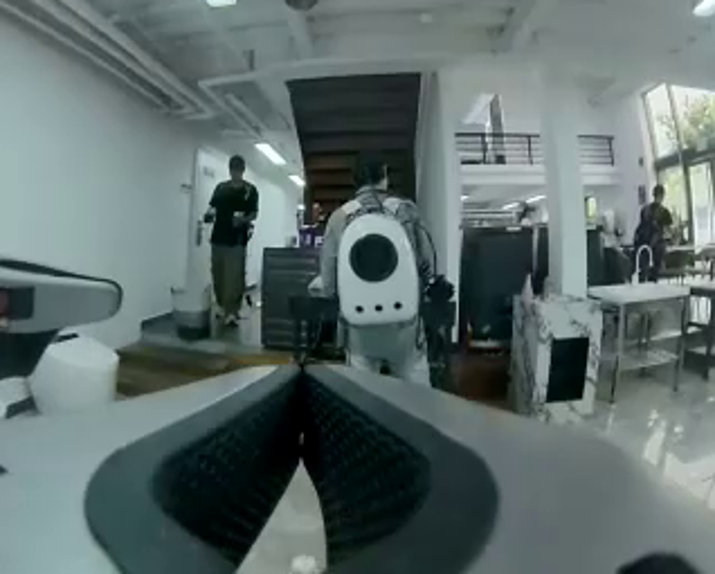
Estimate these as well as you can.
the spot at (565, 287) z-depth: 247 cm
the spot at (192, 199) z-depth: 355 cm
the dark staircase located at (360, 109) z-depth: 302 cm
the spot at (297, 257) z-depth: 266 cm
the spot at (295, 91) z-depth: 274 cm
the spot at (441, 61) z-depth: 229 cm
